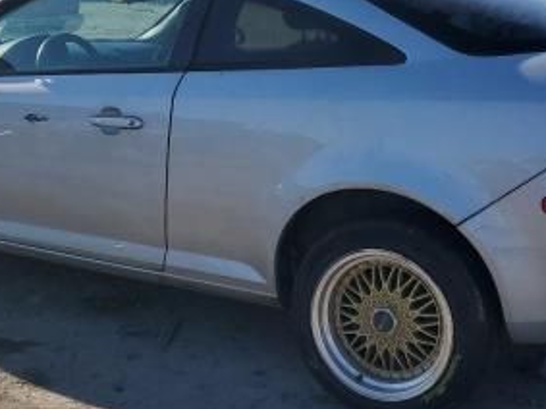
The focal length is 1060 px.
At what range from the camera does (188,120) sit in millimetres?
3992

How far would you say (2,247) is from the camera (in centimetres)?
479

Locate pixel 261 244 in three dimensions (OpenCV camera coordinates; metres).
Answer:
(-0.04, 0.14, 3.91)

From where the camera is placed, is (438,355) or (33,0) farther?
(33,0)

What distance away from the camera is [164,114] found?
4.06 meters

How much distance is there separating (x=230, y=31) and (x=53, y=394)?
5.04 ft

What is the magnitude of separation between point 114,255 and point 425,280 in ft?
4.62

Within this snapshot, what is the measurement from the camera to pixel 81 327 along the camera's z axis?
4.76m

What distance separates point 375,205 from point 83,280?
2142mm

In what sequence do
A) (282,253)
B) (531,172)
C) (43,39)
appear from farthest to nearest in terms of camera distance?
(43,39), (282,253), (531,172)

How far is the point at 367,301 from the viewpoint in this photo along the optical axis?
3746 millimetres

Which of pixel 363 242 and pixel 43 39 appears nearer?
pixel 363 242

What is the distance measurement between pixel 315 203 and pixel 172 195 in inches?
24.4

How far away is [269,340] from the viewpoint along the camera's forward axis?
4.58 metres

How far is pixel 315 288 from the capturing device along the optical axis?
378 centimetres

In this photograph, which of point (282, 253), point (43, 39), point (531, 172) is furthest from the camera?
point (43, 39)

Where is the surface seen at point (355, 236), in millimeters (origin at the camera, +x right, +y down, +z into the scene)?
(285, 109, 3631)

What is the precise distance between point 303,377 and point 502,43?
1.52 meters

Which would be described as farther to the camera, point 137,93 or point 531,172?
point 137,93

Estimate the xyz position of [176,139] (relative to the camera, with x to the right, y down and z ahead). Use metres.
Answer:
(-0.36, -0.24, 4.02)

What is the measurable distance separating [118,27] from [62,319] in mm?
1339

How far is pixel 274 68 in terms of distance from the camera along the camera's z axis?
3892mm

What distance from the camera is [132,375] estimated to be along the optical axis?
13.9 feet
